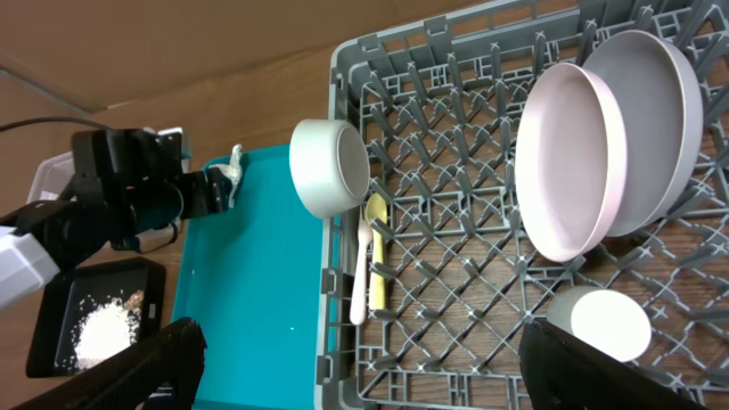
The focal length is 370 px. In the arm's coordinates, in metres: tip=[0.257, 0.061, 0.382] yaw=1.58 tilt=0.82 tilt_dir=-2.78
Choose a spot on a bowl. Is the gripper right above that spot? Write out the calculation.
Bowl: pixel (641, 66)
Going straight down, the gripper lands at: (476, 331)
Error right in the picture: about 0.168 m
Error up in the picture: about 0.217 m
Picture right, in the arm's axes = (cos(yaw), sin(yaw)) = (cos(1.58), sin(1.58)) = (-0.009, 1.000)
Picture up, in the arm's axes = (-sin(yaw), cos(yaw)) = (-1.000, -0.009)
Move = error right * picture right + error up * picture up = 0.168 * (-0.009, 1.000) + 0.217 * (-1.000, -0.009) = (-0.219, 0.166) m
Target = tip + move = (0.257, 0.061) + (-0.219, 0.166) = (0.038, 0.227) m
Length of the move = sqrt((-0.219)^2 + 0.166^2) = 0.275 m
Lined up (within 0.02 m)? 0.275 >= 0.02, so no
